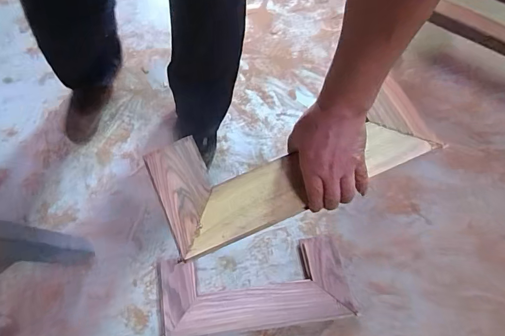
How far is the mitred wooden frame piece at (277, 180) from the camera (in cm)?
50.8
